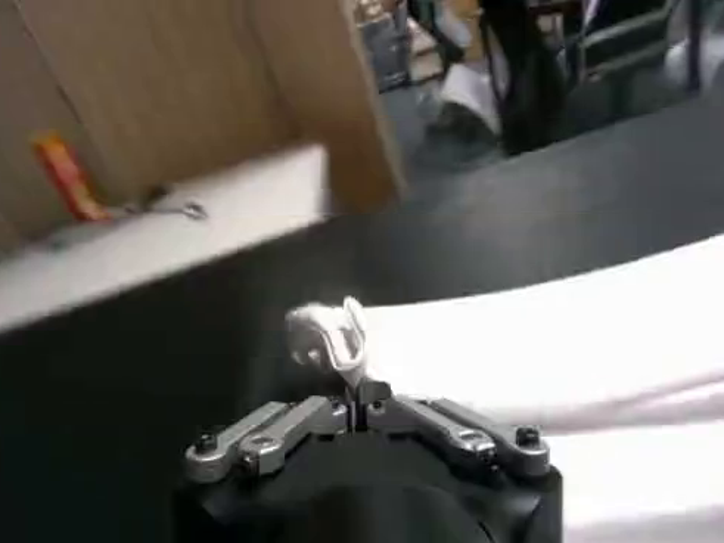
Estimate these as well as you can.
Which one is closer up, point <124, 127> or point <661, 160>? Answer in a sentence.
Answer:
Between point <124, 127> and point <661, 160>, the one more in the foreground is point <661, 160>.
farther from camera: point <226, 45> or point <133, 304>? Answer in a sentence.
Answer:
Ranking point <226, 45> and point <133, 304> by depth, the farther comes out as point <226, 45>.
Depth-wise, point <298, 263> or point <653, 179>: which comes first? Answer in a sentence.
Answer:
Comparing point <298, 263> with point <653, 179>, the nearer to the camera is point <653, 179>.
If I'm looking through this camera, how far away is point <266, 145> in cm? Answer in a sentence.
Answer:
The photo places point <266, 145> at a depth of 129.9 cm.
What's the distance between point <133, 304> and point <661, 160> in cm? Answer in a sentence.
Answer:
The distance from point <133, 304> to point <661, 160> is 57.4 cm.
